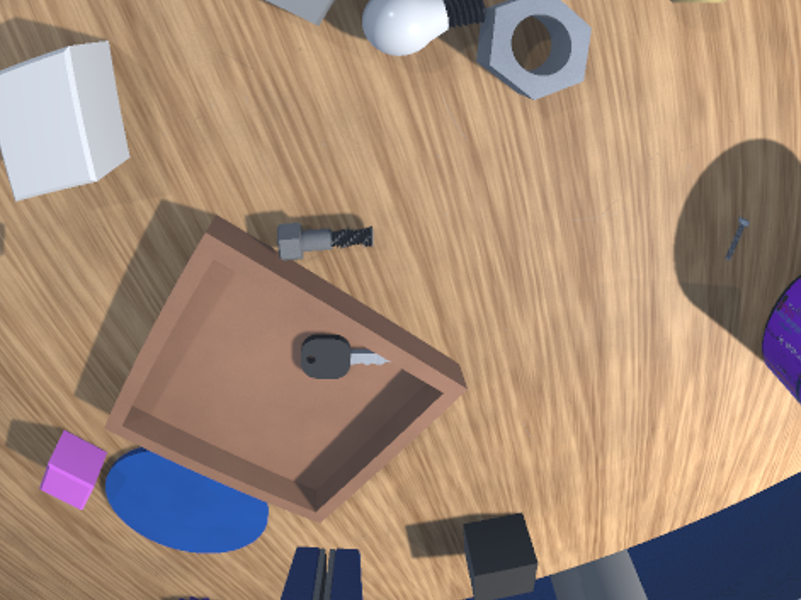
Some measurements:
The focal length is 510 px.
Query: The key seen at [332, 356] — how far ahead of the fingertips along the approach axis? Use a full sentence.
Result: The key seen at [332, 356] lies ahead of the gripper tips, along the gripper axis, by 10.3 cm.
Query: Which way is the bulb seen at [417, 17] from the hand, and how far along each of the hand's axes? Use a full sentence.
Result: The arm brings its fingertips to the bulb seen at [417, 17] by translating the gripper 2.3 cm right, 13.6 cm up and 5.7 cm forward.
Query: Would the jaws have to travel up or down in the wrist-cam image to be aimed directly at the nut seen at [562, 45]? Use a full sentence.
Result: In the wrist camera image, pointing straight at the nut seen at [562, 45] requires the gripper to move up.
Query: Distance-wise, which is closer to the fingertips: the block seen at [58, 119] or the coaster seen at [182, 505]? Use a full sentence.
Result: Checking the block seen at [58, 119] against the coaster seen at [182, 505], the one nearer my gripper is the block.
